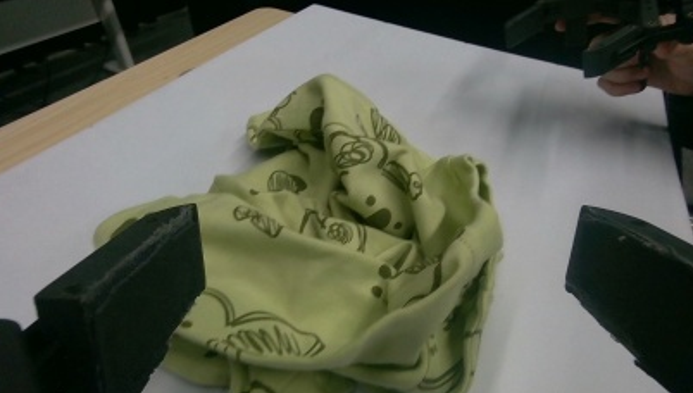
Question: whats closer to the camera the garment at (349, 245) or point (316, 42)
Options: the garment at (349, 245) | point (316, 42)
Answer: the garment at (349, 245)

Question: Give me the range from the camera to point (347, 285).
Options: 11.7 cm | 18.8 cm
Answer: 18.8 cm

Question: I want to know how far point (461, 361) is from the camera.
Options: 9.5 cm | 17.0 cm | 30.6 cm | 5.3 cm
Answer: 17.0 cm

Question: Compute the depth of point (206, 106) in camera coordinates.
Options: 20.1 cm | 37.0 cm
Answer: 37.0 cm

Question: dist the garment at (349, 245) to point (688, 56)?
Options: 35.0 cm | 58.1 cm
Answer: 35.0 cm

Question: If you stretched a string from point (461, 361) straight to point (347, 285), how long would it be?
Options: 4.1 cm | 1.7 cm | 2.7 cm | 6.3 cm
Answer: 6.3 cm

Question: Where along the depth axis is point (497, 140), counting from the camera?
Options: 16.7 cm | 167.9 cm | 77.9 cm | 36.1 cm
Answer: 36.1 cm

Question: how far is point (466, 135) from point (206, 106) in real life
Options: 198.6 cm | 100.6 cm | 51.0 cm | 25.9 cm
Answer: 25.9 cm

